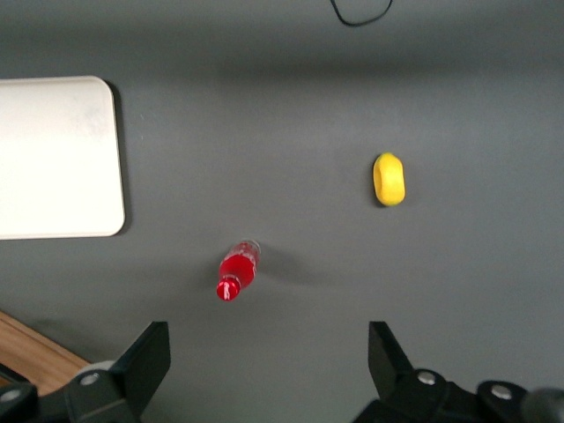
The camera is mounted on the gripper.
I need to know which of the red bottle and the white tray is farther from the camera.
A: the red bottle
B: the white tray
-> B
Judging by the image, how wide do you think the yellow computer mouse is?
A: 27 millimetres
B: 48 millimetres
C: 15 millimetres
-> B
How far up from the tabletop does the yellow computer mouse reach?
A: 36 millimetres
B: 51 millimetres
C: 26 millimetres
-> B
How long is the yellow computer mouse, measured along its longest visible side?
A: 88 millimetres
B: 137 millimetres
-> A
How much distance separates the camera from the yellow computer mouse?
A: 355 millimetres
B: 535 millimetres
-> B
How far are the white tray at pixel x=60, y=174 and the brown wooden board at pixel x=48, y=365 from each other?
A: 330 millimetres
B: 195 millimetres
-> A
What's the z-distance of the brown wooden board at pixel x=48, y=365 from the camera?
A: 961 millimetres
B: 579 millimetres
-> B
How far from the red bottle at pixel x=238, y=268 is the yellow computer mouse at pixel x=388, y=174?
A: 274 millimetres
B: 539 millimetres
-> A
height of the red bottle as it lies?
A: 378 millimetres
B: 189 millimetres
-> B
